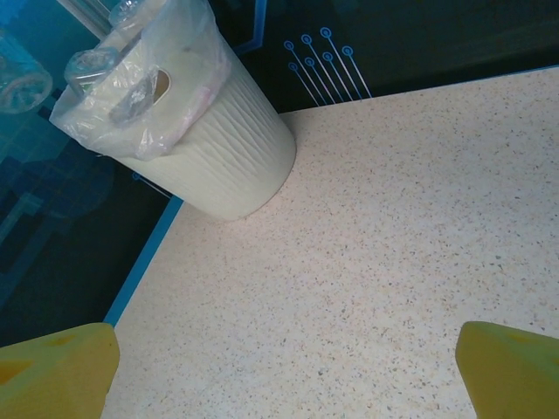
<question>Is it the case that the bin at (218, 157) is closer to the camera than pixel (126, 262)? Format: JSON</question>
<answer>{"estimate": true}</answer>
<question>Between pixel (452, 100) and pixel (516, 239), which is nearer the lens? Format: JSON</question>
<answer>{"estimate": "pixel (516, 239)"}</answer>
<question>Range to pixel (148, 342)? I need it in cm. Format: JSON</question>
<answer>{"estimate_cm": 57}</answer>
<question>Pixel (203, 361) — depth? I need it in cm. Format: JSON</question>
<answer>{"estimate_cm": 48}</answer>
